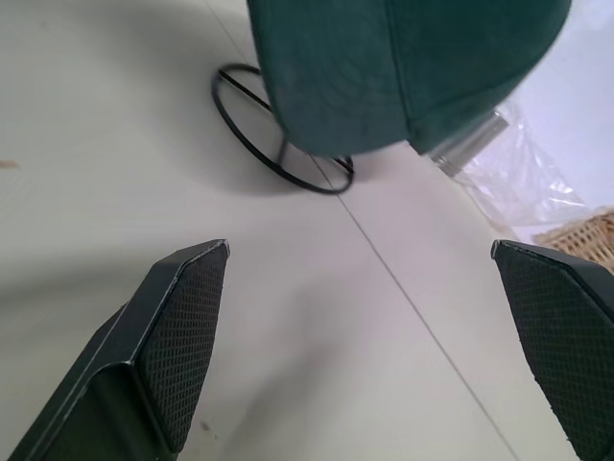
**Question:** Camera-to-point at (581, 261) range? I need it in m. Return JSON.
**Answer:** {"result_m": 0.073}

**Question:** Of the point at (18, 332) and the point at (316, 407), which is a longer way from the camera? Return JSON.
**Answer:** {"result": "point at (316, 407)"}

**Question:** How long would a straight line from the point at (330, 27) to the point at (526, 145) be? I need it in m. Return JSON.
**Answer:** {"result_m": 0.397}

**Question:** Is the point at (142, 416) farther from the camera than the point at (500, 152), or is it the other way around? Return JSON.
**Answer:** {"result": "point at (500, 152)"}

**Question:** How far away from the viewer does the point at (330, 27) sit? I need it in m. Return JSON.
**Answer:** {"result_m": 0.168}

